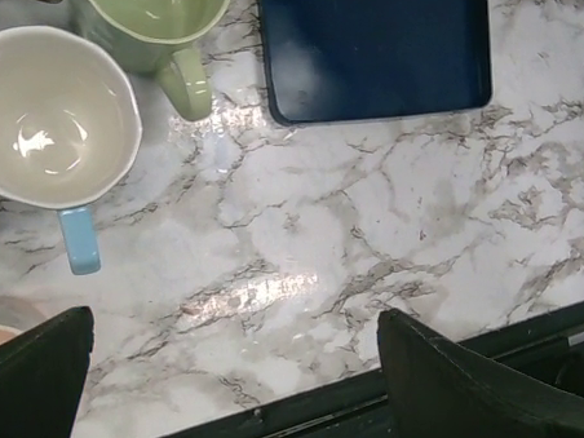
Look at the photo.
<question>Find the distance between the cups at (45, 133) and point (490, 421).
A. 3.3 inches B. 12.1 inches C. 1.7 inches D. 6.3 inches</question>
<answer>B</answer>
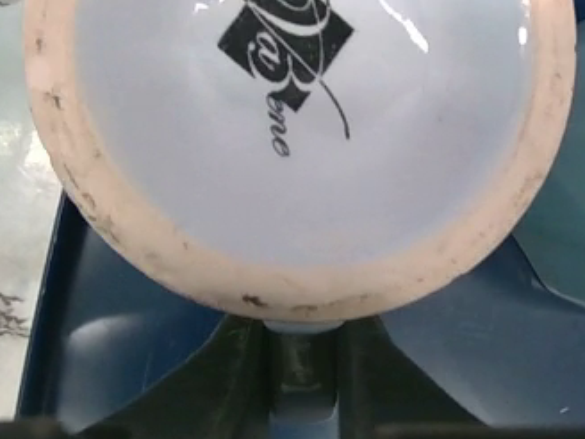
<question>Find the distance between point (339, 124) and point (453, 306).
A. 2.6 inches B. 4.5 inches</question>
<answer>B</answer>
